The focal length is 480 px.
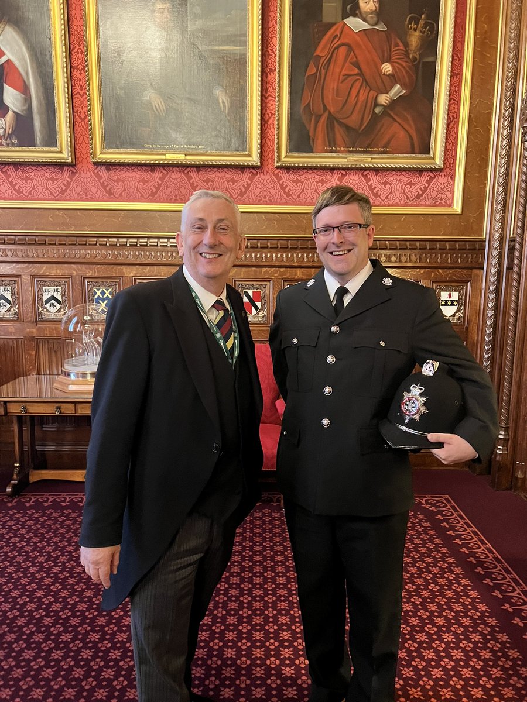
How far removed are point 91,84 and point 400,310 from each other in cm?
419

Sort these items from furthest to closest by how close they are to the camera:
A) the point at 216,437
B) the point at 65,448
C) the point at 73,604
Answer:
the point at 65,448 > the point at 73,604 > the point at 216,437

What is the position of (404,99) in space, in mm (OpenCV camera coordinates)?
(1360, -2430, 4621)

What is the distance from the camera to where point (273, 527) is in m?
3.80

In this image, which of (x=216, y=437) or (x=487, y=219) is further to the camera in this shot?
(x=487, y=219)

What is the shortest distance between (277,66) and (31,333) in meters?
3.55

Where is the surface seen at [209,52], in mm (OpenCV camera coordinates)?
(-507, -2797, 4477)

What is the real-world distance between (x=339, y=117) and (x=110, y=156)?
2.25 metres

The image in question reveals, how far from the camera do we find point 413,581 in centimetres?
311

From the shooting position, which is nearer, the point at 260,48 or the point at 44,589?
the point at 44,589

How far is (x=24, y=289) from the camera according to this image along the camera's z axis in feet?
15.8

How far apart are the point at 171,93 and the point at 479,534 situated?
15.4 feet

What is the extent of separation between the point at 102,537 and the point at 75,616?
5.26 ft

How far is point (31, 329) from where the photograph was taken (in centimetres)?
484

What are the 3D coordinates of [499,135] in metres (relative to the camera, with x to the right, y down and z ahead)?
(2.26, -2.07, 4.58)

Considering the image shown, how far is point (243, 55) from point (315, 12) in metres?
0.77

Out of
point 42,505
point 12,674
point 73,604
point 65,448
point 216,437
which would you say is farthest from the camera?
point 65,448

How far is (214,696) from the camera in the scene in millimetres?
2193

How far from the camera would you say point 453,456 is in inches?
64.0

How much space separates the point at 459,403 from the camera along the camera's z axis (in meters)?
1.69

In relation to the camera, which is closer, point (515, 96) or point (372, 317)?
point (372, 317)

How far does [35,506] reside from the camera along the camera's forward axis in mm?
4141

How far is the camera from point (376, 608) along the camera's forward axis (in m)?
1.83
